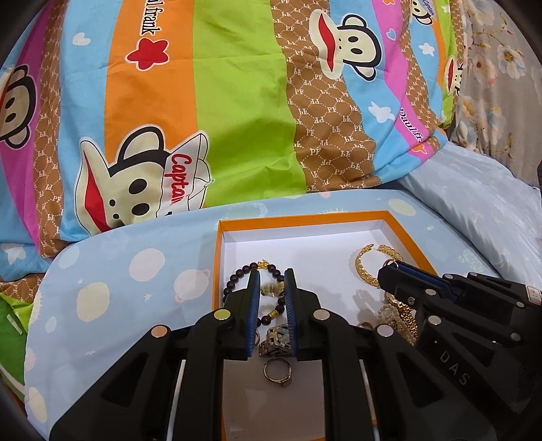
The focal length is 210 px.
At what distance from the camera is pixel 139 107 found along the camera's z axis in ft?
0.672

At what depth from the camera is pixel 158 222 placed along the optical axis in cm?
24.2

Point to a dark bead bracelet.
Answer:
(235,279)

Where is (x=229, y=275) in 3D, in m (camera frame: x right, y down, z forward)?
(-0.040, 0.052, 0.191)

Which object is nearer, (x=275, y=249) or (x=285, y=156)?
(x=275, y=249)

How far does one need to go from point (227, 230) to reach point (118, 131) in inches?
7.73

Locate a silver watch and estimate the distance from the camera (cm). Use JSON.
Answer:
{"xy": [276, 335], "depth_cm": 13.3}

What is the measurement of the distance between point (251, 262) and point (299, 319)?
0.132 meters

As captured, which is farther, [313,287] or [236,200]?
[236,200]

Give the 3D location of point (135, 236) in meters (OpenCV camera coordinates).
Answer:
(-0.172, 0.020, 0.224)

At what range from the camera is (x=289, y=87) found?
11.46 inches

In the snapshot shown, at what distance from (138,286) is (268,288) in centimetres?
13.3

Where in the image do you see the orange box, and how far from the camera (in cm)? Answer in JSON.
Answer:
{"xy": [218, 271], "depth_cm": 17.3}

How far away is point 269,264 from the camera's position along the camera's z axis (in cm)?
20.0

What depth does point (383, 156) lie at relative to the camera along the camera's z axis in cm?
32.8

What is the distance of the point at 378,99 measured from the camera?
0.344m

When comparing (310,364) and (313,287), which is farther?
(313,287)

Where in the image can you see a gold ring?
[271, 288]

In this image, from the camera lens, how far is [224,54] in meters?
0.245

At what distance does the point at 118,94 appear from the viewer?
0.600ft

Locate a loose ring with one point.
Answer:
[278,371]

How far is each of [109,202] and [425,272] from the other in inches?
13.20
